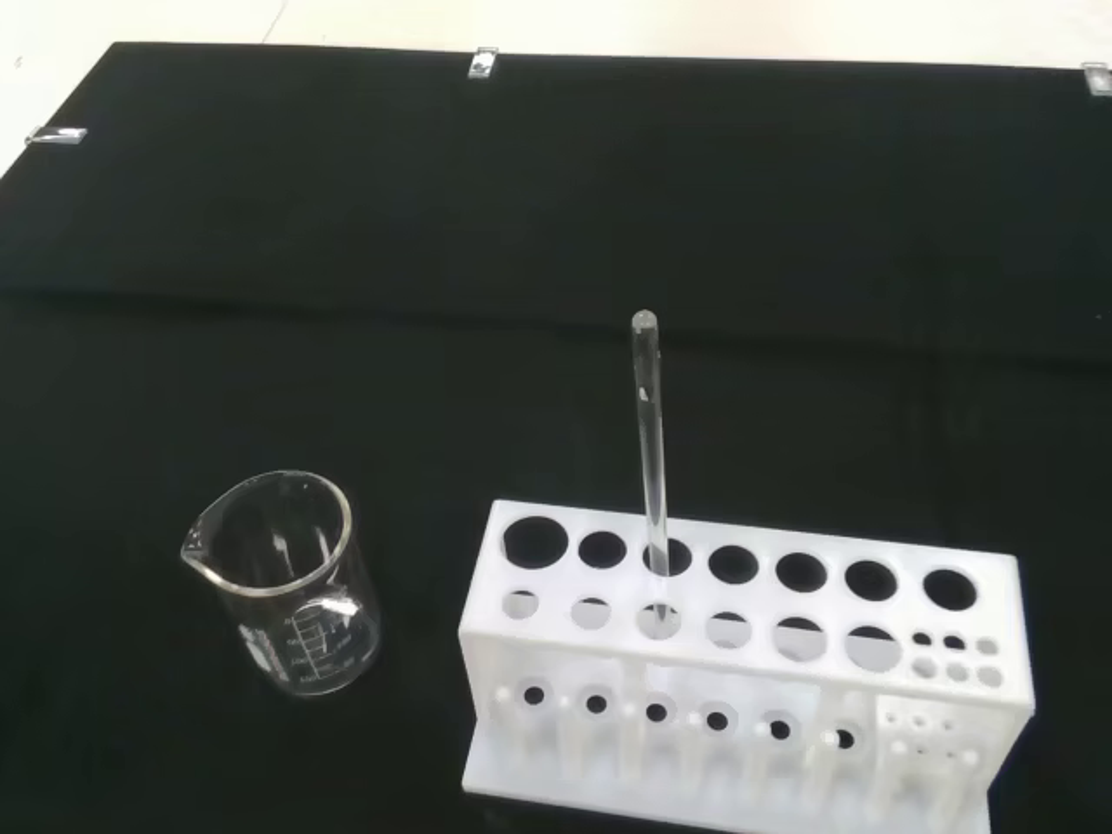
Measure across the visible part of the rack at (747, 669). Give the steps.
Physical size ≈ 22.7 cm
Opposite edges: (460, 648), (1034, 710)
Size in pixels = √((1034 − 460)² + (710 − 648)²) = 577 px
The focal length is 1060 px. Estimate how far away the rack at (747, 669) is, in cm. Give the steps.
Depth = focal length × physical size ÷ size in pixels = 1060 × 22.7 ÷ 577 = 41.7 cm
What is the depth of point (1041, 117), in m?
0.822
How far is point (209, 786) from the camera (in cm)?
49.4
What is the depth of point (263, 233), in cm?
77.2
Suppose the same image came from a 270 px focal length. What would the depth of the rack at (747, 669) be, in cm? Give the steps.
Depth = focal length × physical size ÷ size in pixels = 270 × 22.7 ÷ 577 = 10.6 cm
